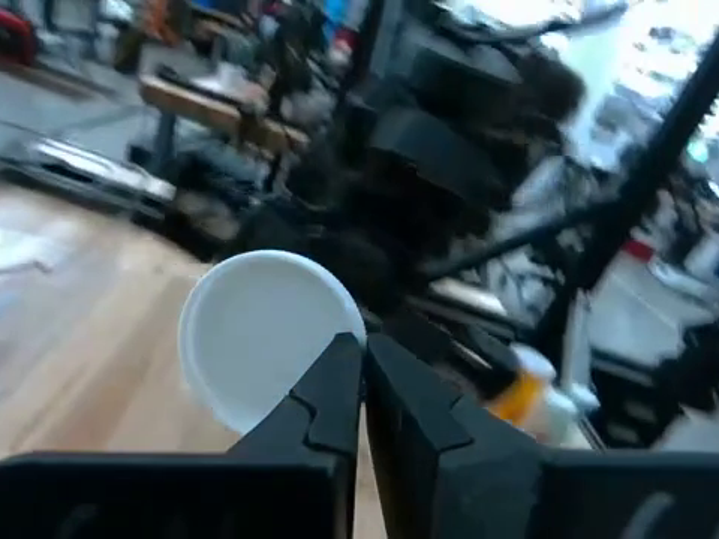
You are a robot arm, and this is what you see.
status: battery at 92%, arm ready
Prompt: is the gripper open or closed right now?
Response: it looks closed

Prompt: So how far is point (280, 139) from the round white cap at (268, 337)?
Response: ~1542 mm

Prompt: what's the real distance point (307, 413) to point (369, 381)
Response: ~25 mm

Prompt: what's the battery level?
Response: the battery is at 92%.

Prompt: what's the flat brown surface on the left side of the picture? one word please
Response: table

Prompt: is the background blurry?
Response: yes, it's quite blurry

